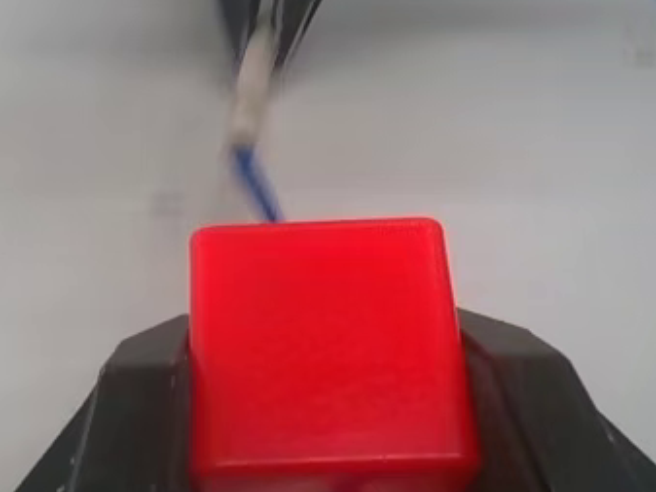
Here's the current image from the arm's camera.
Q1. Does the red block at column 329, row 370 fall at a range of less than 5.7 inches from the camera? (Y/N)
A1. Y

Q2. Let me know whether the spot at column 197, row 314 is farther from the camera than 6 inches. (Y/N)
A2. N

Q3. Between the spot at column 491, row 329 and the spot at column 635, row 12, which is nearer the lens?
A3. spot at column 491, row 329

